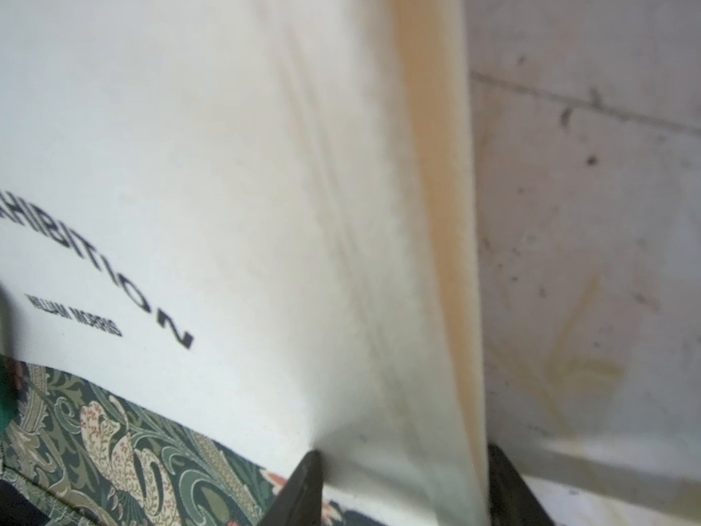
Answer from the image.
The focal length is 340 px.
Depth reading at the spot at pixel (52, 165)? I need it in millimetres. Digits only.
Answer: 86
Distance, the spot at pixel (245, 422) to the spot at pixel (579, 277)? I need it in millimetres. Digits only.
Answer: 105
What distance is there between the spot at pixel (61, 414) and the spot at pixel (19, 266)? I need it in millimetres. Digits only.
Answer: 126
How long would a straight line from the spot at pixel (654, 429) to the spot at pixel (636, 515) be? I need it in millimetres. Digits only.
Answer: 30
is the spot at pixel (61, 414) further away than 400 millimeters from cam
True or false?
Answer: False
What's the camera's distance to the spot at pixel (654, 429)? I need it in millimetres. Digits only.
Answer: 61
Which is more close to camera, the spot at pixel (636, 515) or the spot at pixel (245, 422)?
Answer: spot at pixel (636, 515)
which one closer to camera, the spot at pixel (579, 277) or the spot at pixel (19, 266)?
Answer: spot at pixel (579, 277)
